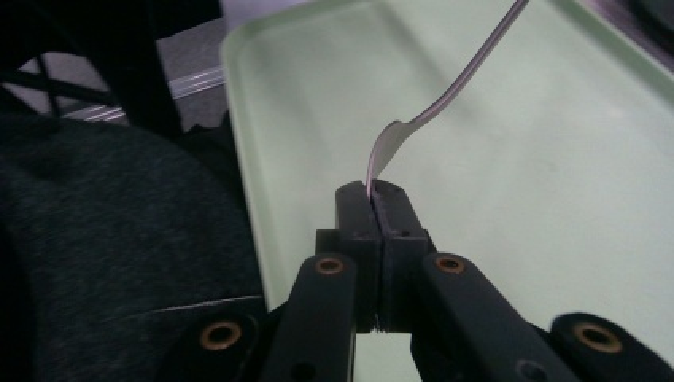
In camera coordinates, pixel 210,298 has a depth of 19.2 centimetres.
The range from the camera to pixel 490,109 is 22.9 centimetres.
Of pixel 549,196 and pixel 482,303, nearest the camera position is pixel 482,303.
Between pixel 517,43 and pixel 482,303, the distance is 25.8 centimetres.
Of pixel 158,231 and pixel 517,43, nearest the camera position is pixel 158,231.
